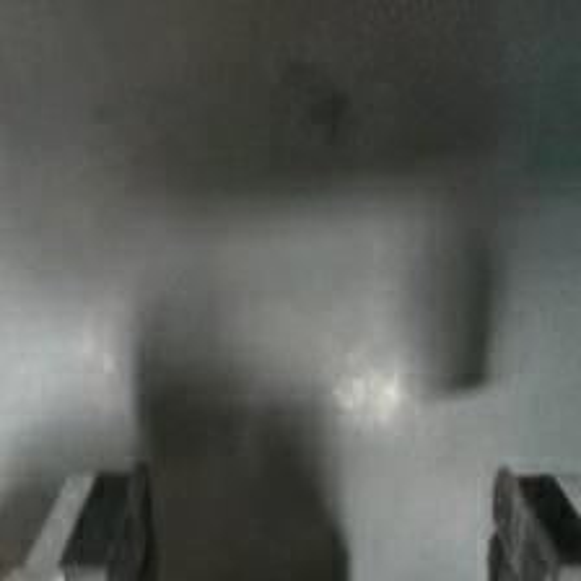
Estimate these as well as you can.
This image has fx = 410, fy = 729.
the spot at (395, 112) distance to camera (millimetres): 79
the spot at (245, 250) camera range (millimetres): 83
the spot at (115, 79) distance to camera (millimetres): 74
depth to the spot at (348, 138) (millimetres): 79
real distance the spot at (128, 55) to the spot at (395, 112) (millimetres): 49
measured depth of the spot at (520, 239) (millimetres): 86
